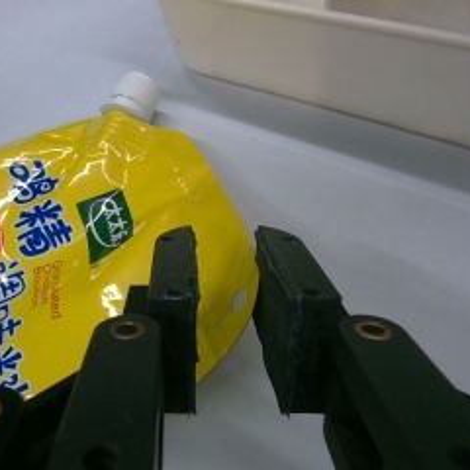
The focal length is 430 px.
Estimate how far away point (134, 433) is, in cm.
5.0
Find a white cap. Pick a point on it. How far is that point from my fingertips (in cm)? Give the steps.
Where the fingertips would meet: at (220, 267), depth ~ 11.2 cm
White cap: at (134, 98), depth ~ 18.1 cm
Forward = object depth - fingertip depth = 18.1 - 11.2 = 6.9 cm
Right of the fingertips ~ -3.1 cm
Down from the fingertips ~ -6.7 cm
Distance = sqrt(forward**2 + right**2 + down**2) = sqrt(6.9**2 + (-3.1)**2 + (-6.7)**2) = 10.1 cm
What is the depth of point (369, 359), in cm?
6.3
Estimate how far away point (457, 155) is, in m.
0.16
